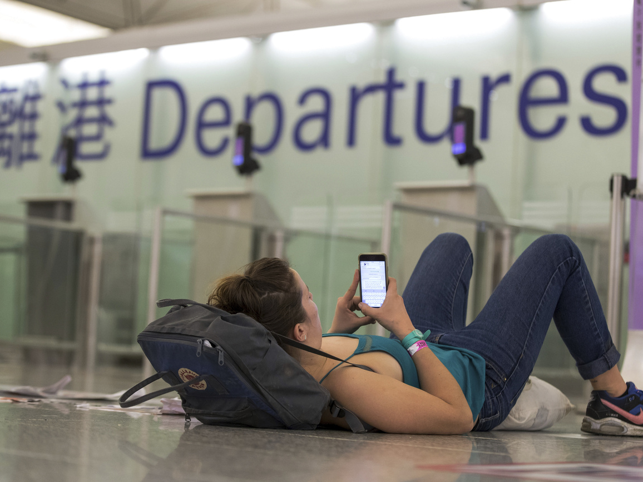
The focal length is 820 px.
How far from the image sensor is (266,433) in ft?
5.98

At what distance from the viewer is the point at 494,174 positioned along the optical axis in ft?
22.1

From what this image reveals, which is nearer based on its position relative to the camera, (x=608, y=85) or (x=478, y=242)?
(x=478, y=242)

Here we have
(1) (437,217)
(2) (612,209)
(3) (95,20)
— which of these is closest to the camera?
(2) (612,209)

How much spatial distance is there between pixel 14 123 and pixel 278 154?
3.48 metres

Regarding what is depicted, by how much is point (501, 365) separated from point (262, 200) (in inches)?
172

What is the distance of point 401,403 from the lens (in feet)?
6.01

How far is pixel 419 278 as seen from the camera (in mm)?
2361

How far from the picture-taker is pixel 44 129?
29.1 feet

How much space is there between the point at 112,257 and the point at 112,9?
2915 millimetres

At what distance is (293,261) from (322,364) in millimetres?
3566

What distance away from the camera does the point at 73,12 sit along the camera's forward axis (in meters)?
8.70

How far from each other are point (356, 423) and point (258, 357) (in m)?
0.31

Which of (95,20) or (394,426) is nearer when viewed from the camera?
(394,426)

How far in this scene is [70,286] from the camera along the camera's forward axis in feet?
22.8

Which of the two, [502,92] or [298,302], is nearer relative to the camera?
[298,302]

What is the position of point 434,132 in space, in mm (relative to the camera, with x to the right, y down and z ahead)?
(959, -928, 6971)

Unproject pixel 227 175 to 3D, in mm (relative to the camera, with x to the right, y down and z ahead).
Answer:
(-908, -632, 7888)

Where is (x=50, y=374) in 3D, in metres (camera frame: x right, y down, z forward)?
(-1.71, 0.84, 5.17)

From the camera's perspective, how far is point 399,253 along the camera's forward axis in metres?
4.22

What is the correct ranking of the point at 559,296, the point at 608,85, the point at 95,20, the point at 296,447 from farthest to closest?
the point at 95,20, the point at 608,85, the point at 559,296, the point at 296,447

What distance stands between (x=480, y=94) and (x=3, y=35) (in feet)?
18.2

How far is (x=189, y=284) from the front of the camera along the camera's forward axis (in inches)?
232
